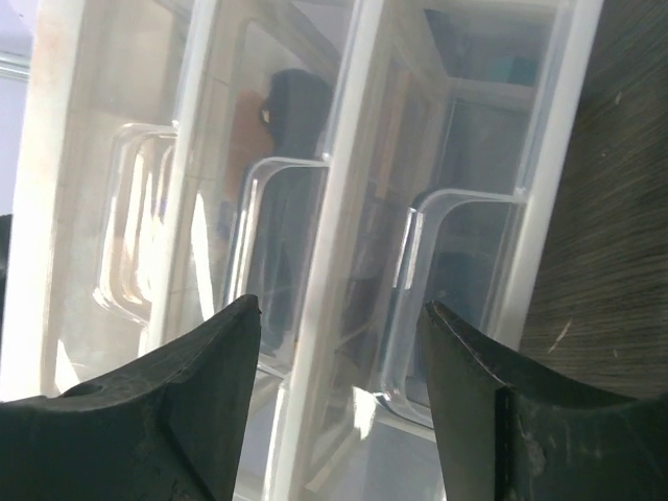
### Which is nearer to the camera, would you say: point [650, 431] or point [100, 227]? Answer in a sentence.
In the depth comparison of point [650, 431] and point [100, 227], the closer one is point [650, 431].

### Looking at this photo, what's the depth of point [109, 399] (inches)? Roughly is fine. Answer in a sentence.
Seen from the camera, point [109, 399] lies at a depth of 3 in.

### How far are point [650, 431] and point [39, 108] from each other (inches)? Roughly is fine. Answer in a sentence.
Point [650, 431] and point [39, 108] sit about 9 in from each other.

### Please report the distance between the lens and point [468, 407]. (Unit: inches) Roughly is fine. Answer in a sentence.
Seen from the camera, point [468, 407] lies at a depth of 4 in.

